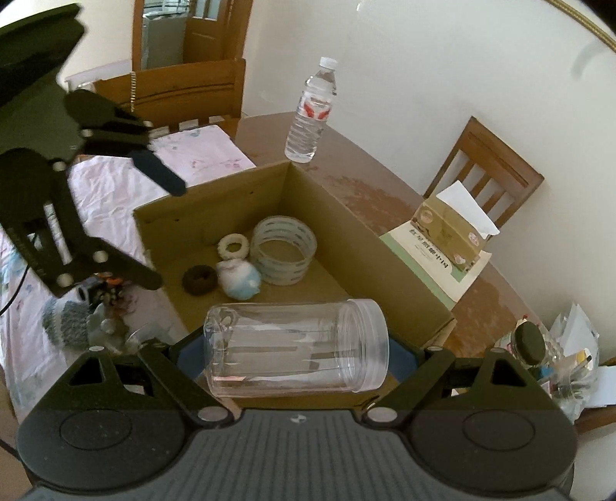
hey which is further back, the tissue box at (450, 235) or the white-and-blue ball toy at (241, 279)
That's the tissue box.
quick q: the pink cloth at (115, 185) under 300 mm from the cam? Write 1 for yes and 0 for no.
0
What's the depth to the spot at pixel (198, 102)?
Around 60.4 cm.
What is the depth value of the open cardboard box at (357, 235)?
The open cardboard box at (357, 235) sits about 32.7 cm away.
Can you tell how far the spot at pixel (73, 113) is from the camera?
Depth: 13.2 cm.
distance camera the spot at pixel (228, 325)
Roughly 12.1 cm from the viewpoint.
